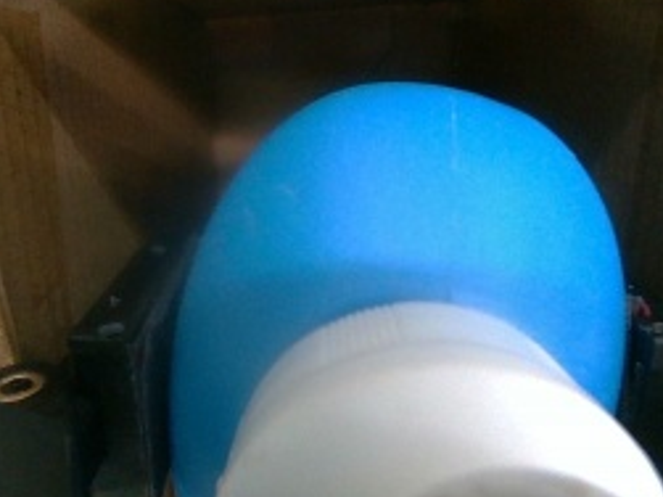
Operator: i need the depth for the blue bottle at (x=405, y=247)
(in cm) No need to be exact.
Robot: 7
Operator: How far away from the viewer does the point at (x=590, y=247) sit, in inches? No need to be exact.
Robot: 3
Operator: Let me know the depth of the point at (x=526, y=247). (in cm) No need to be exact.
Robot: 7
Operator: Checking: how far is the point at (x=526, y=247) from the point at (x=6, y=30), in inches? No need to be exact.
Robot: 3
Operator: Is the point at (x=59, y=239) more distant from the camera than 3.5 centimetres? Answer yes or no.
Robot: yes
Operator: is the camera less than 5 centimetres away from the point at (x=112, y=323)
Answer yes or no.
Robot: no
